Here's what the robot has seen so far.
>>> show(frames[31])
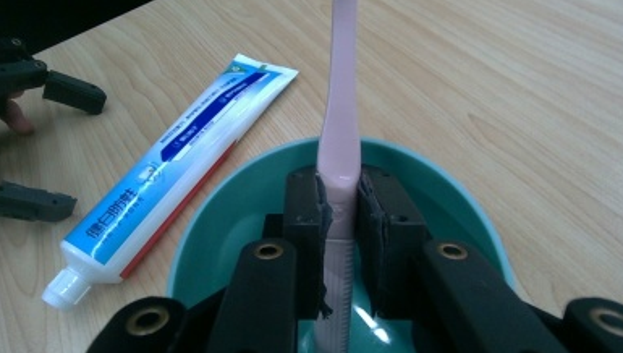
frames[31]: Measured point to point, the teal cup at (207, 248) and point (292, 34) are 248 mm apart.
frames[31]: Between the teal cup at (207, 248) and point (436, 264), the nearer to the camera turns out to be point (436, 264).
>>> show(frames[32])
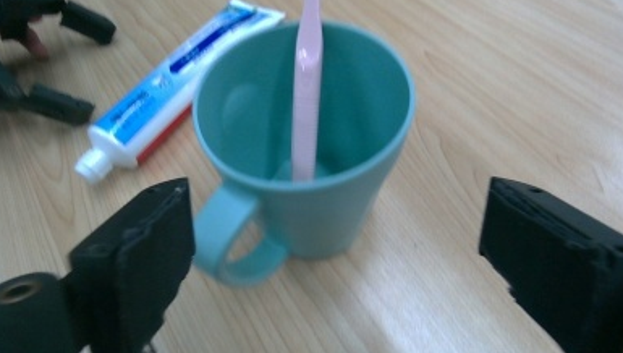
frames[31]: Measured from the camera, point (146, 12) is 362 mm away.
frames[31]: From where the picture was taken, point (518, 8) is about 291 mm away.
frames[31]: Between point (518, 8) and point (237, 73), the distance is 237 mm.
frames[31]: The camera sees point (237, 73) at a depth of 268 mm.
